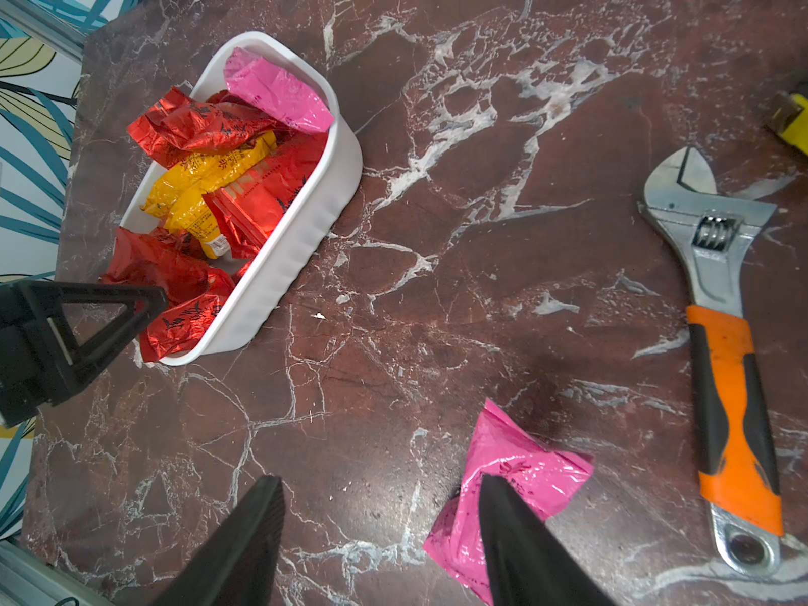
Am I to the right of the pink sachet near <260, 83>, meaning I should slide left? yes
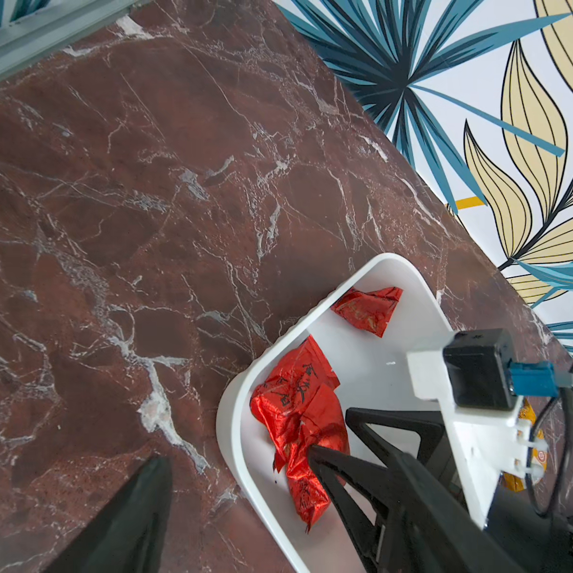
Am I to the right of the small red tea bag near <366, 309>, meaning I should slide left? no
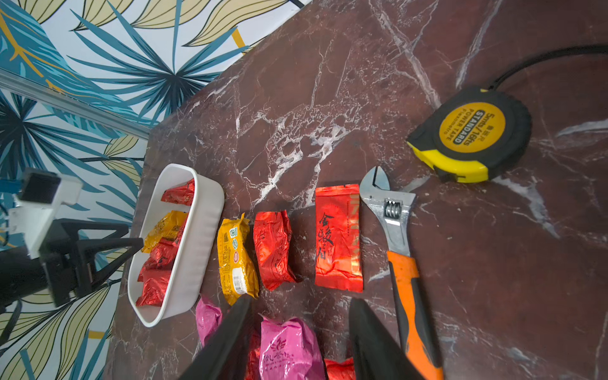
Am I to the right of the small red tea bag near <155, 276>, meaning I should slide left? yes
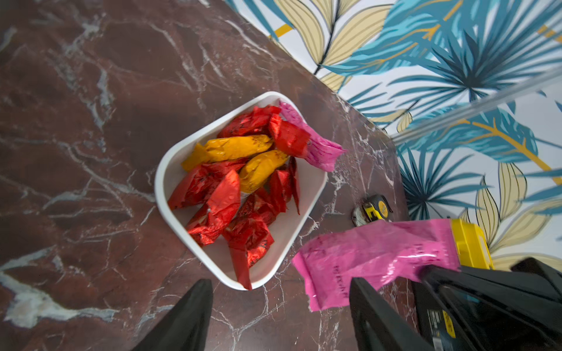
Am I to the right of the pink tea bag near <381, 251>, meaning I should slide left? no
